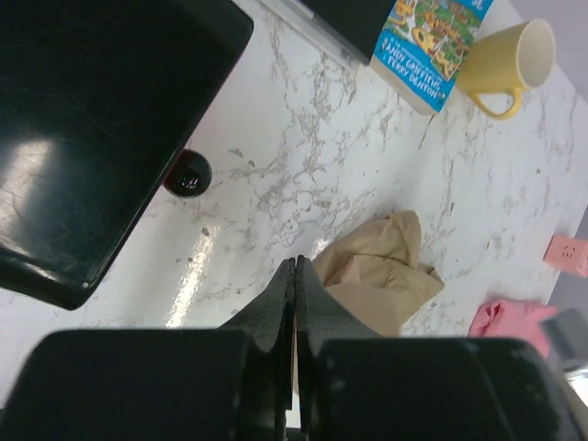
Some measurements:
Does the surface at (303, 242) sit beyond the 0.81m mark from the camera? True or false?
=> False
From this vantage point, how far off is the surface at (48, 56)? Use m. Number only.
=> 0.15
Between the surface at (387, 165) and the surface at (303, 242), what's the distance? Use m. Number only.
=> 0.16
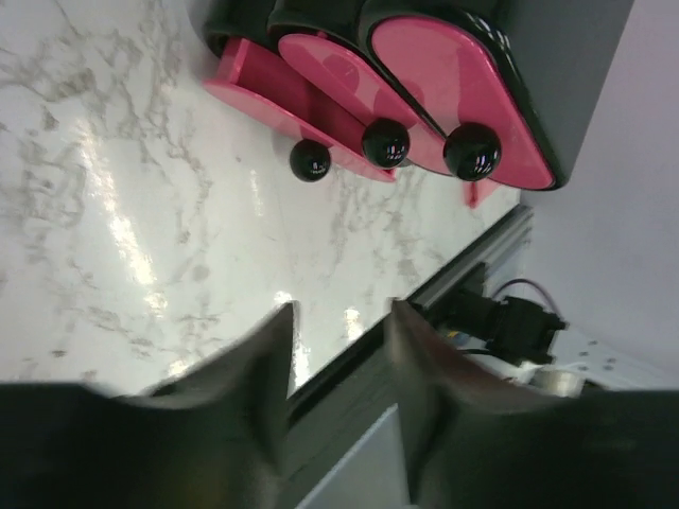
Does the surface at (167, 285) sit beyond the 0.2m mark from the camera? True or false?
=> True
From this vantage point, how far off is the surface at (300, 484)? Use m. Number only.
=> 0.46
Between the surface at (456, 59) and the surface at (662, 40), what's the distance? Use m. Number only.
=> 0.61
